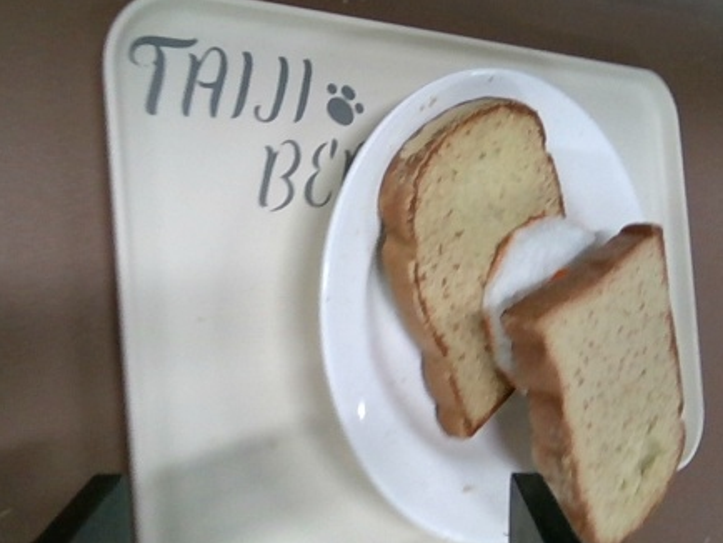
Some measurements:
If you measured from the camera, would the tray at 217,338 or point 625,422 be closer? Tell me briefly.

The tray at 217,338 is closer.

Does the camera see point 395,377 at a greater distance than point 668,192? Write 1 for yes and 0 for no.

0

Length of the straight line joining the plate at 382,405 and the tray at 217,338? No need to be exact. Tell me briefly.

Somewhere around 8 cm.

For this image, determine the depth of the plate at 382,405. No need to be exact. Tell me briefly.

The plate at 382,405 sits about 30 cm away.

